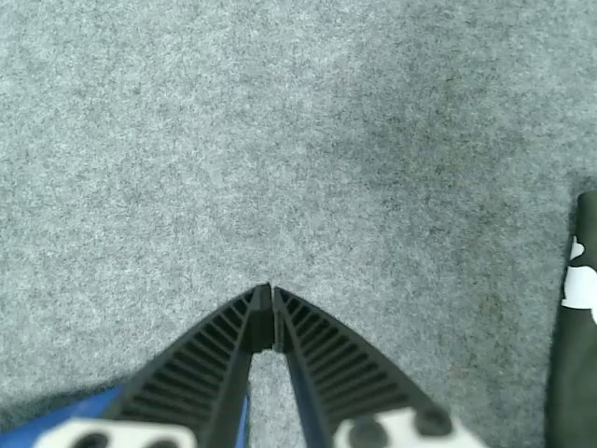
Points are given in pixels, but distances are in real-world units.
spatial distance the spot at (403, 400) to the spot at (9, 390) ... 27.4 cm
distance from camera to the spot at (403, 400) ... 8.1 cm
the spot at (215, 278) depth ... 24.9 cm
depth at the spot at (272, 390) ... 24.4 cm
